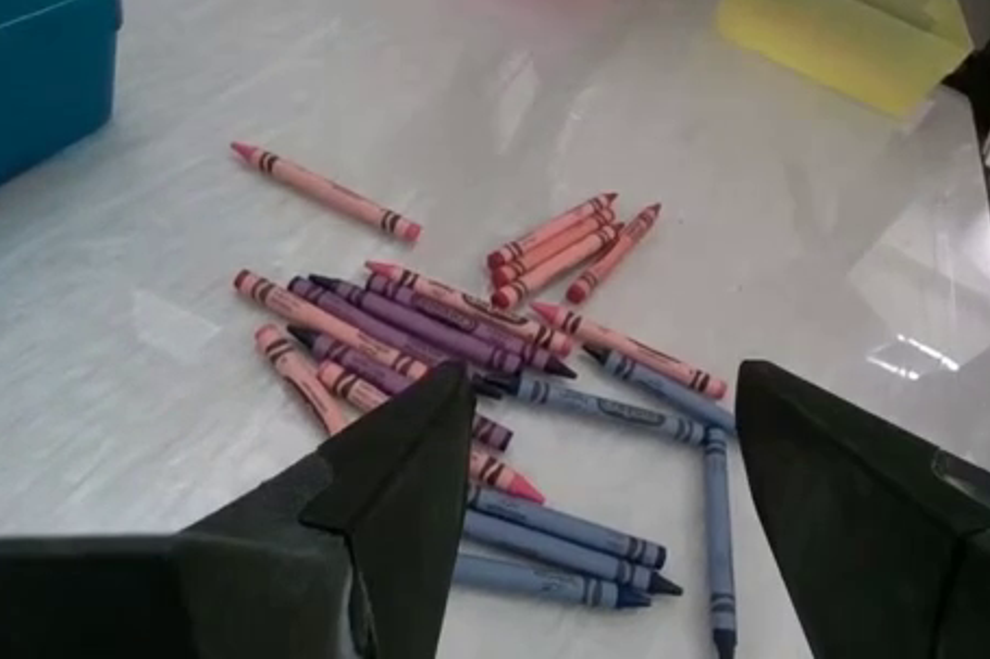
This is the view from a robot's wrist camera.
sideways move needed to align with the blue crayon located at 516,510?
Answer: 0.018 meters to the left
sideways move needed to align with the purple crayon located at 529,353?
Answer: 0.014 meters to the left
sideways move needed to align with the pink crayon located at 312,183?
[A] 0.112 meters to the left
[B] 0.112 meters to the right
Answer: A
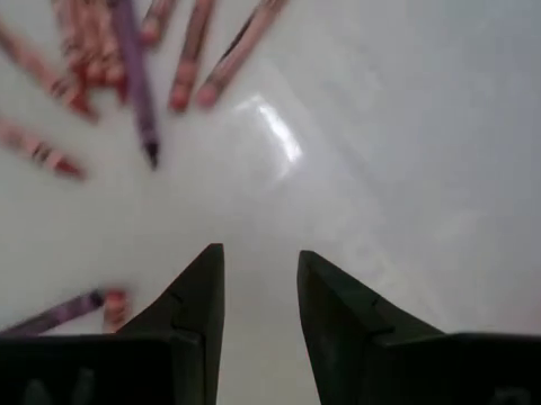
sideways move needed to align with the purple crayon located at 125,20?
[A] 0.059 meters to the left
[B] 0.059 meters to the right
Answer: A
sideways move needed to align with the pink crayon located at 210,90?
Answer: 0.019 meters to the left
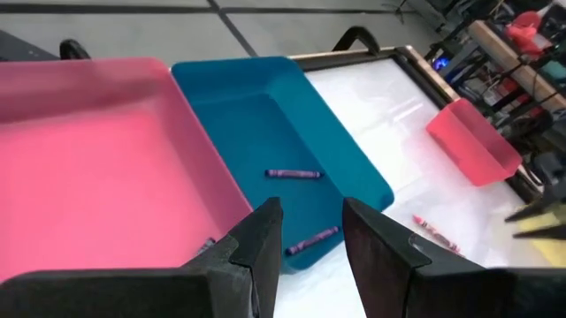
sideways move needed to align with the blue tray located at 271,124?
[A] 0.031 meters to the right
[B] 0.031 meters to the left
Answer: B
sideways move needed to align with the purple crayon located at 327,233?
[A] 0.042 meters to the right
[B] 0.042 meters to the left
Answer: A
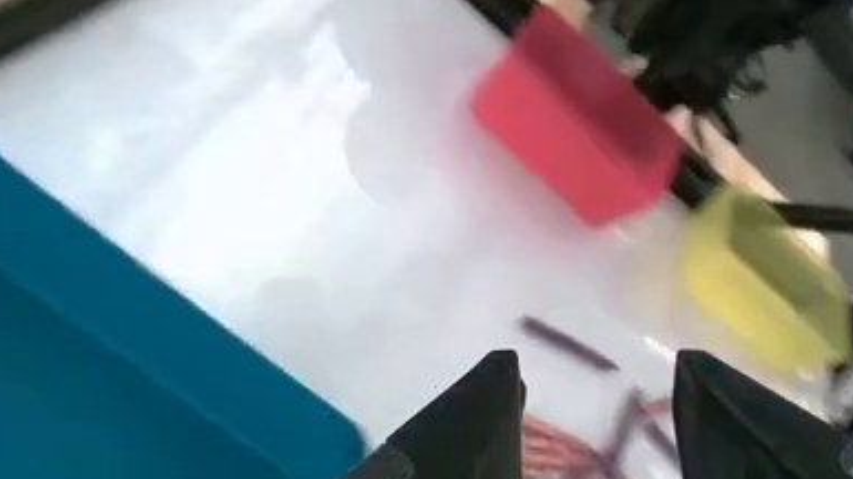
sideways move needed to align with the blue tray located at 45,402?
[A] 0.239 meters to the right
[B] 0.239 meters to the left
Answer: B
